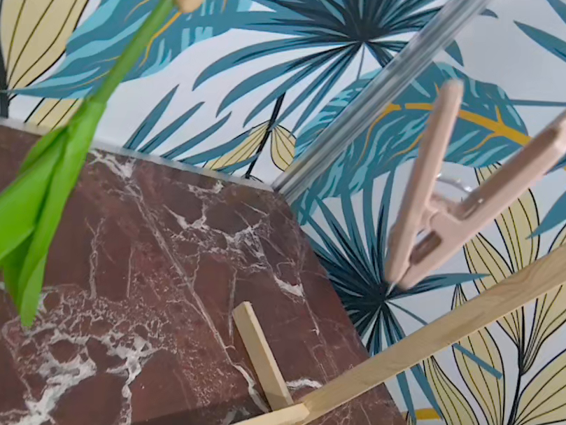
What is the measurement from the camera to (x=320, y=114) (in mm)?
842

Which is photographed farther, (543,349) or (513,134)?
(513,134)

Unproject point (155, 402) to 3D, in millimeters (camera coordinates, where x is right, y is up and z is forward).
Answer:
(-119, -166, 411)

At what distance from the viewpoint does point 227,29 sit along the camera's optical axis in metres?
0.602

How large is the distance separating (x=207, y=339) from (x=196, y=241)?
13.9 cm

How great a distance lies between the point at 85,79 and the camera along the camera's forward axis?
0.542m

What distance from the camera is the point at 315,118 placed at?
84.2 centimetres

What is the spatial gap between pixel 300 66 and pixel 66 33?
34.7cm

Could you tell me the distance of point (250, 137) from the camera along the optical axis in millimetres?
789

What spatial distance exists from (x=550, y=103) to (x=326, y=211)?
36.6 cm

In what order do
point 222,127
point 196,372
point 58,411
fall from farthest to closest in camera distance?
point 222,127
point 196,372
point 58,411

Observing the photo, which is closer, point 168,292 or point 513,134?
point 168,292

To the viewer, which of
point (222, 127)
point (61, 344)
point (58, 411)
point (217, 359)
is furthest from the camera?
point (222, 127)

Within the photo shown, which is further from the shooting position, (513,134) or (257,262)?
(513,134)

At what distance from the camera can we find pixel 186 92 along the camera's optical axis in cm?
64.2

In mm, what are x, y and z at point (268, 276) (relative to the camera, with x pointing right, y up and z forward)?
(-25, -89, 690)

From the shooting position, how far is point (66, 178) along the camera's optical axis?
0.157 m

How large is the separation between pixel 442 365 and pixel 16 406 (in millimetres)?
632

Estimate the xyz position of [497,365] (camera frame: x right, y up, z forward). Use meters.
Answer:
(0.304, -0.211, 0.714)

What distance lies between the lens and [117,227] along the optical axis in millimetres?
514

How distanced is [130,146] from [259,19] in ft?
0.764

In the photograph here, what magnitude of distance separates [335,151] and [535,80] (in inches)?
12.13

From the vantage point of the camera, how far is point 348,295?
0.865 m
